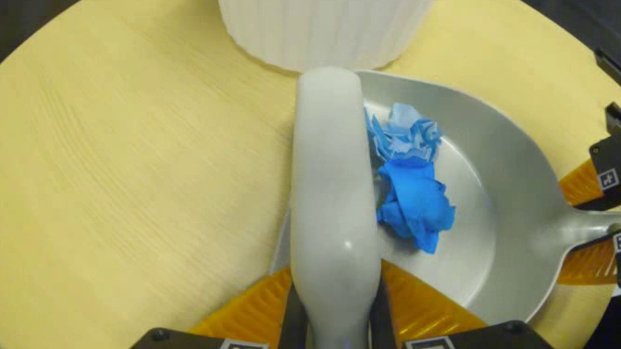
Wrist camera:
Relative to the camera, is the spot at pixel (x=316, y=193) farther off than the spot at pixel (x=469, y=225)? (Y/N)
N

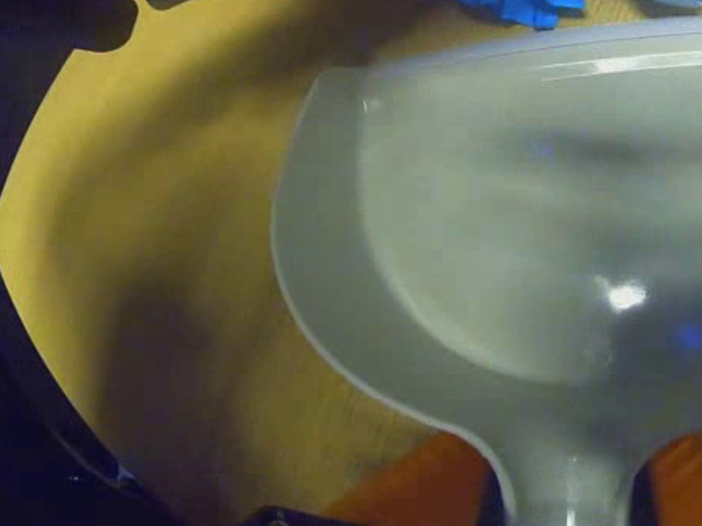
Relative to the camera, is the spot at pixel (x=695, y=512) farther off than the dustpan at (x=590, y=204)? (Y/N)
N

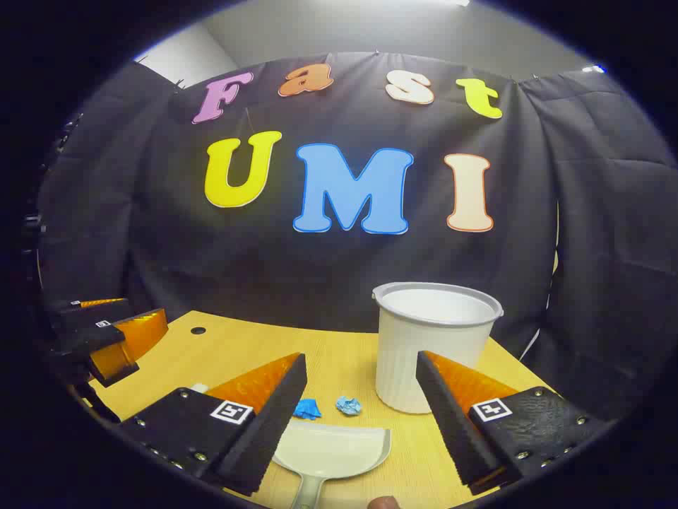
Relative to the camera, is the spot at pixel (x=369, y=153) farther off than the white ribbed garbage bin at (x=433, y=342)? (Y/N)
Y

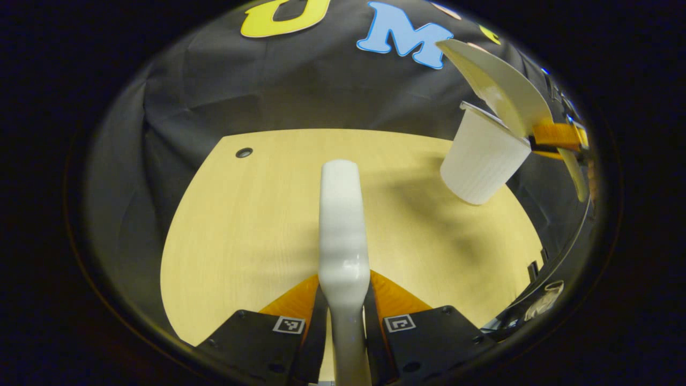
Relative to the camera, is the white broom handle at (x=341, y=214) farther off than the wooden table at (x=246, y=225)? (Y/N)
N

